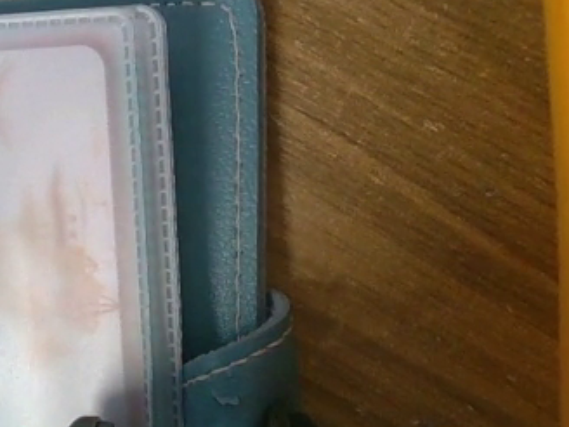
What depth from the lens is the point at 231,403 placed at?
87 millimetres

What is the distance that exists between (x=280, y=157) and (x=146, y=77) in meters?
0.022

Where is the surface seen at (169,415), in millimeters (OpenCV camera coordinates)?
(-16, 27, 90)

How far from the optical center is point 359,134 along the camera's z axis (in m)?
0.093

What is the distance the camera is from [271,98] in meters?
0.094

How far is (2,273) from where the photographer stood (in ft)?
0.296

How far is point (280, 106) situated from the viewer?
0.308ft

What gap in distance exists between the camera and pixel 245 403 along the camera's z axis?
3.47 inches

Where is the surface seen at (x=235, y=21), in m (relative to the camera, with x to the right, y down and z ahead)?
(-0.006, -0.025, 0.087)

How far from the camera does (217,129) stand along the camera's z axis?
8.8 cm

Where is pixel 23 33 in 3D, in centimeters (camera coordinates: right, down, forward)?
(-3.3, -2.3, 8.3)

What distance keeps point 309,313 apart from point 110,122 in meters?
0.039

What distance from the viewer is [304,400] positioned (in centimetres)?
10.1

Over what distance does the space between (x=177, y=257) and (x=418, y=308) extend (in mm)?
34

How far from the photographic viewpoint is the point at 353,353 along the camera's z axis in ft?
0.322

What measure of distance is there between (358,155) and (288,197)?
11 millimetres

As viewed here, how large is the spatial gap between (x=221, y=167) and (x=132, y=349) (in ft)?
0.089
